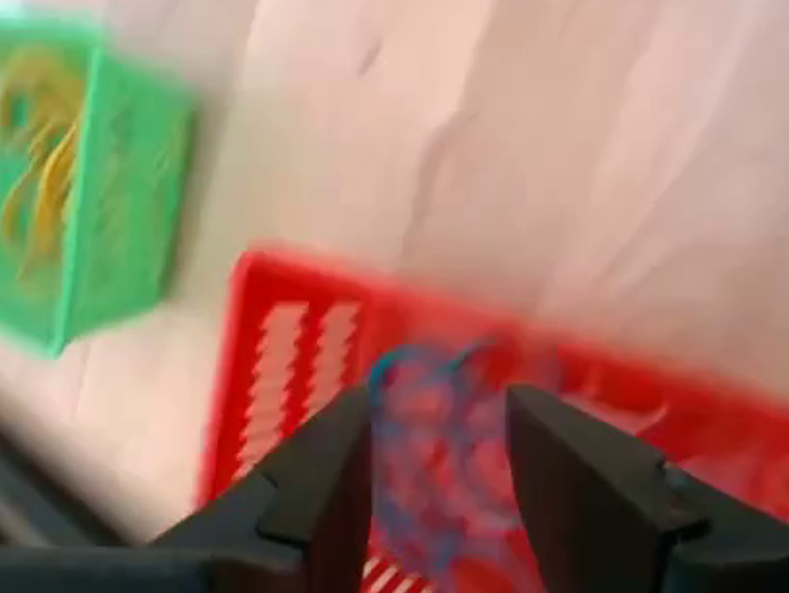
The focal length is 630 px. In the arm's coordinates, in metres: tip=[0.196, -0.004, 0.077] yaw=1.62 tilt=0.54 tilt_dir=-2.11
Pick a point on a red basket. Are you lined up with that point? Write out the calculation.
Red basket: pixel (605, 382)
Going straight down, the gripper lands at: (544, 359)
Offset right in the picture: about 0.023 m
Offset up in the picture: about 0.003 m
Picture right, in the arm's axes = (cos(yaw), sin(yaw)) = (cos(1.62), sin(1.62)) = (-0.049, 0.999)
Picture up, in the arm's axes = (-sin(yaw), cos(yaw)) = (-0.999, -0.049)
Move = offset right * picture right + offset up * picture up = 0.023 * (-0.049, 0.999) + 0.003 * (-0.999, -0.049) = (-0.004, 0.023) m
Target = tip + move = (0.196, -0.004) + (-0.004, 0.023) = (0.192, 0.019) m
Length of the move = sqrt((-0.004)^2 + 0.023^2) = 0.023 m
Lined up (within 0.02 m)? 0.023 >= 0.02, so no
